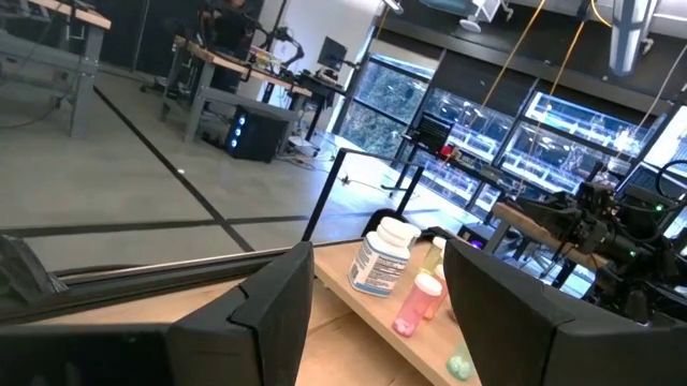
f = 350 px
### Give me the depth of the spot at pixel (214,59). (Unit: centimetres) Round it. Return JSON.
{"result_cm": 281}

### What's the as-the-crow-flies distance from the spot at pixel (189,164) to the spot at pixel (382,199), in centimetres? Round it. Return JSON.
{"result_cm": 226}

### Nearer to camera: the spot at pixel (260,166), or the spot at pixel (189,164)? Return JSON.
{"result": "spot at pixel (189,164)"}

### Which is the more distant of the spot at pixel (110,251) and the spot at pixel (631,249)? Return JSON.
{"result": "spot at pixel (110,251)"}

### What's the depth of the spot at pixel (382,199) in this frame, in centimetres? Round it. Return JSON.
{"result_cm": 424}

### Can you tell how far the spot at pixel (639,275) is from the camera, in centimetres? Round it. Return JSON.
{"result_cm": 59}

